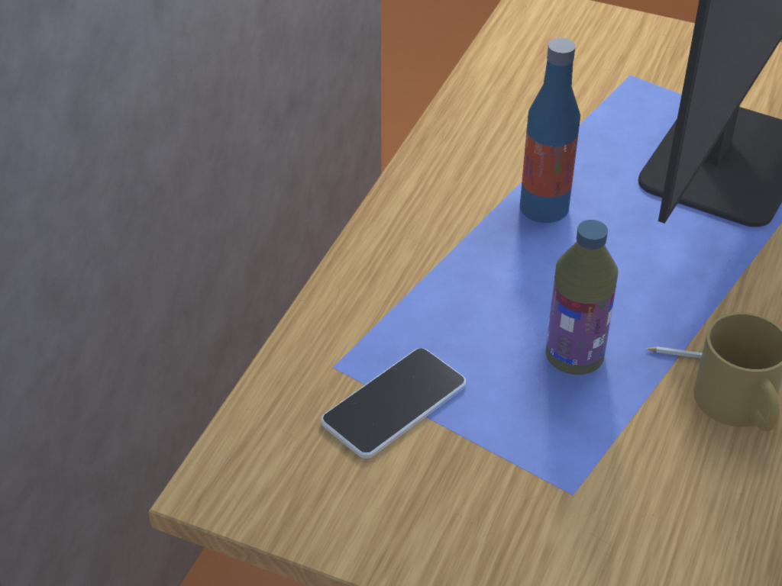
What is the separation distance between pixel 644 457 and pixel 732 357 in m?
0.16

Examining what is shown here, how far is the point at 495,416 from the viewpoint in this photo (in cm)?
137.9

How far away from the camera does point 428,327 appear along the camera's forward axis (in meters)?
1.47

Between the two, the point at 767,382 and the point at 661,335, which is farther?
the point at 661,335

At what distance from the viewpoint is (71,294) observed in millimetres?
1479

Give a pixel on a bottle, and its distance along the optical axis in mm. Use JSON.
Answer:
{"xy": [551, 140], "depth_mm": 1517}

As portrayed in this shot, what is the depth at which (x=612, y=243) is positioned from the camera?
157.5cm

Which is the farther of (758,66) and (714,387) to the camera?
(758,66)

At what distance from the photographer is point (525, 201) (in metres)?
1.60

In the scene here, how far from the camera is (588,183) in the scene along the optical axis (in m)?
1.66

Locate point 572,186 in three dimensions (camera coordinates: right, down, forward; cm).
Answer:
(22.4, -13.2, 165.2)

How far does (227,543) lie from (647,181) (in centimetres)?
70.9

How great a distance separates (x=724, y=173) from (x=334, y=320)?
537 mm

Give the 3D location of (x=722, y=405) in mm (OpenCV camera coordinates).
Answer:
(337, 115, 1359)

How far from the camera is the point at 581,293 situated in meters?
1.34

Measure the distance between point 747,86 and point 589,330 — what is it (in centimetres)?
42.8

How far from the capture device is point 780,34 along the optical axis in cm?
168.9

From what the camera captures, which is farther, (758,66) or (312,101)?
(312,101)
